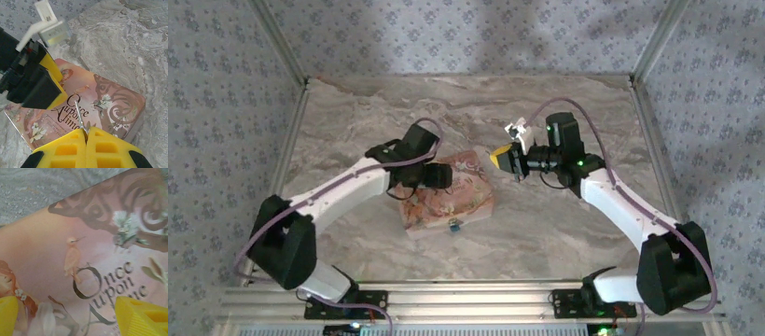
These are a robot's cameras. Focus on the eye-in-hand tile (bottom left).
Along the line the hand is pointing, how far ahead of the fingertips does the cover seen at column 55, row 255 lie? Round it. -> 3 cm
